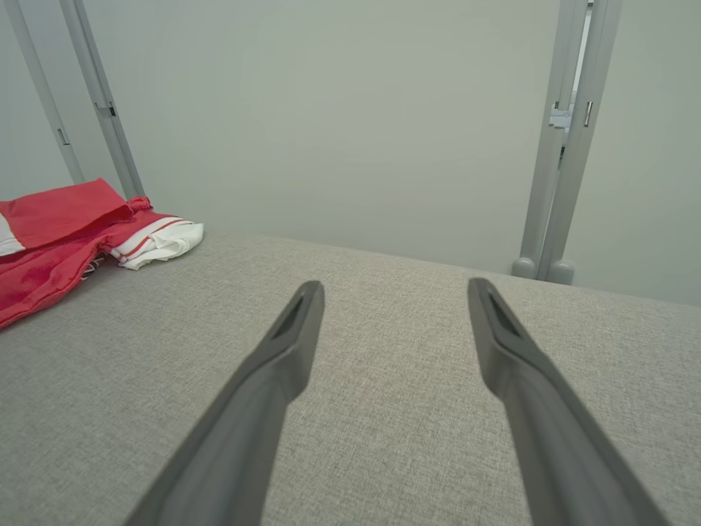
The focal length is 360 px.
1. In terms of distance from the camera, does the spot at 478,432 exceed the spot at 420,193? (Y/N)
N.
2. In terms of distance from the camera, does the spot at 239,346 exceed the spot at 608,179? (Y/N)
N.
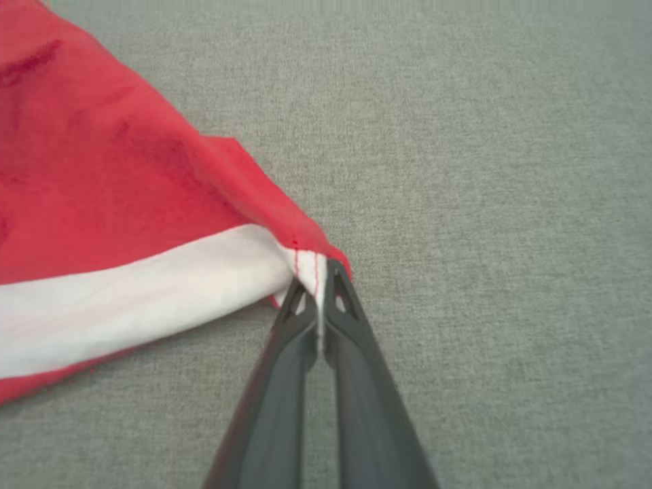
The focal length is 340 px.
3. In terms of distance from the camera, does the spot at 215,28 exceed the spot at 485,106? (Y/N)
Y.
4. In terms of distance from the camera, does the spot at 155,73 exceed the spot at 93,278? (Y/N)
Y.
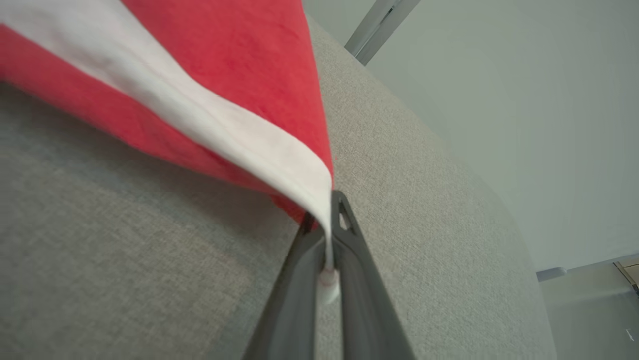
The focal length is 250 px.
5. In terms of distance from the camera, does the spot at 90,298 exceed the spot at 430,243? (Y/N)
N.
6. In terms of distance from the camera, does the spot at 45,229 exceed the spot at 395,254? (Y/N)
N.
